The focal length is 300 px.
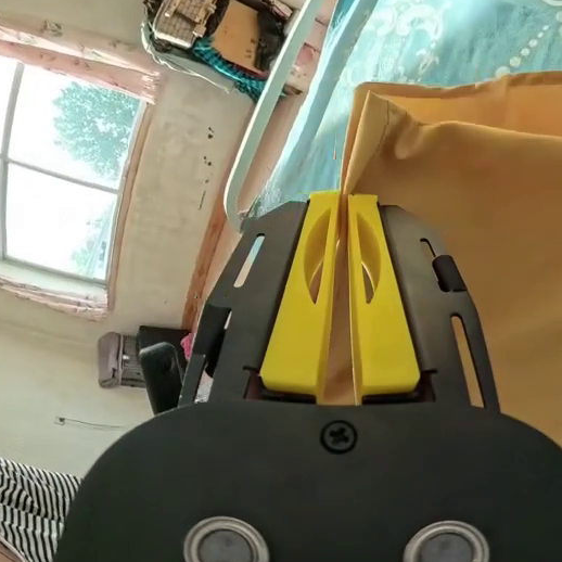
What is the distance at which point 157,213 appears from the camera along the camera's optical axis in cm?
284.6

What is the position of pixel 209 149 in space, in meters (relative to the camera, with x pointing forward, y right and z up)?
(2.565, -0.684, 1.150)

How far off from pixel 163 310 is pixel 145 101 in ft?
7.661

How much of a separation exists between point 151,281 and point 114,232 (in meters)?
0.683

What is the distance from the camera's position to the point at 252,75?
5.706 feet

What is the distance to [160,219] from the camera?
9.508ft

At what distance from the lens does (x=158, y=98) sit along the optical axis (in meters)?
2.138

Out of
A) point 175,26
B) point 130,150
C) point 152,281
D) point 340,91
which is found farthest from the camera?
point 152,281

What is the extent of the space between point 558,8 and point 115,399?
446.2 cm

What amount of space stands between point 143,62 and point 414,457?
2.688m

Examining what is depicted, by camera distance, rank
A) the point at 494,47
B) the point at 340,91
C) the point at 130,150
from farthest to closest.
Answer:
the point at 130,150
the point at 340,91
the point at 494,47

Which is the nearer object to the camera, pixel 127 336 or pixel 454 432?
pixel 454 432

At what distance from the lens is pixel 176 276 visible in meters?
3.368

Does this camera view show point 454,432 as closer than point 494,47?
Yes

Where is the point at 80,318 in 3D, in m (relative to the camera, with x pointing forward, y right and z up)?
(3.312, -2.378, -0.558)

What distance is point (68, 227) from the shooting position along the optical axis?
280.0 centimetres

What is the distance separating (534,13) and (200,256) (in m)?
3.333

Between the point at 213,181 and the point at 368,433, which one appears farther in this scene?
the point at 213,181

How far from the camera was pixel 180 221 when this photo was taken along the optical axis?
2.969 m

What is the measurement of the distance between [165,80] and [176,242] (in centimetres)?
158.8

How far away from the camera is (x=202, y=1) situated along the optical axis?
1213mm

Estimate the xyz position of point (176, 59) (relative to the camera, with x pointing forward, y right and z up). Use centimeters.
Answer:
(159.0, -76.4, 137.3)

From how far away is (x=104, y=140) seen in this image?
233.0cm
